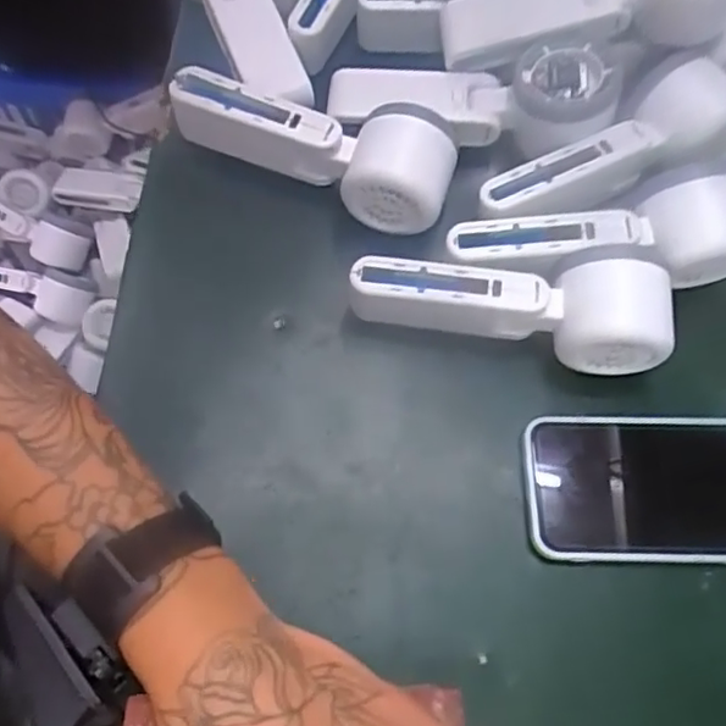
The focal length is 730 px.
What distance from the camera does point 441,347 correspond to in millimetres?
410

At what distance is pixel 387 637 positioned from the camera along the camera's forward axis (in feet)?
1.190

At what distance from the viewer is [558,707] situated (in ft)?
1.167

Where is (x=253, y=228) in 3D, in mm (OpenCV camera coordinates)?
(-65, -78, 422)

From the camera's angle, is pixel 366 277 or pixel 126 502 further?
pixel 366 277

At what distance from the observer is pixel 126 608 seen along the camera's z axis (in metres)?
0.279

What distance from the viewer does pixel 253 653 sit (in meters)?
0.281

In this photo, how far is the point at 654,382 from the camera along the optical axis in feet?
1.325

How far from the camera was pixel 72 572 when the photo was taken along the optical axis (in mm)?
290

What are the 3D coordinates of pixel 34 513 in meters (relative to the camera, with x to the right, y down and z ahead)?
(-0.136, 0.062, 0.296)

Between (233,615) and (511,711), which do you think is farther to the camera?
(511,711)

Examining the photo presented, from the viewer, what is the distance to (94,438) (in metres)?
0.315

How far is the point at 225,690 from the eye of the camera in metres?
0.267

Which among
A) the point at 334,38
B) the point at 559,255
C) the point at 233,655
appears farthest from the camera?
the point at 334,38

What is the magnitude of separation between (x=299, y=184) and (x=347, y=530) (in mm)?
200

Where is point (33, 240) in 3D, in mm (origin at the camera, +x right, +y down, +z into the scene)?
(-346, -128, 745)

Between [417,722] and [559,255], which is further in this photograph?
[559,255]

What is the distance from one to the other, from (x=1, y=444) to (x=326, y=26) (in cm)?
29.3

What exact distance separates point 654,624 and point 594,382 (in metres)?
0.123

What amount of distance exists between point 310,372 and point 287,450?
0.153 ft

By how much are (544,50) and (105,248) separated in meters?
0.513

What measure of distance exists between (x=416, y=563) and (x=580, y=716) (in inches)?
4.00

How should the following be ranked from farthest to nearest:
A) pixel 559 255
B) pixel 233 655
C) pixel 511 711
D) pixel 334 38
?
pixel 334 38, pixel 559 255, pixel 511 711, pixel 233 655
